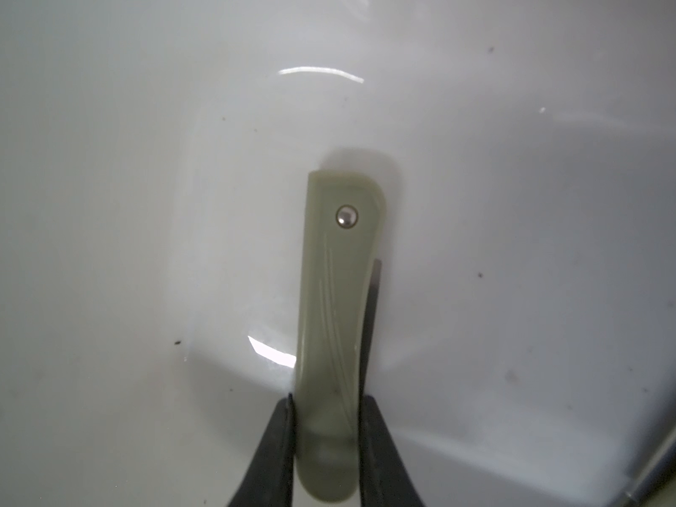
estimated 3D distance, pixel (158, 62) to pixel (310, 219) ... 7 centimeters.
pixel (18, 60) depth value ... 9 centimeters.
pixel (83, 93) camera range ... 9 centimeters.
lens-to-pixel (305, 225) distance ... 8 centimeters.
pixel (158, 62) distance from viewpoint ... 9 centimeters.
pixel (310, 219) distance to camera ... 8 centimeters.
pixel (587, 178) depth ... 8 centimeters.
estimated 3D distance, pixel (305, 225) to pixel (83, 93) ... 9 centimeters.
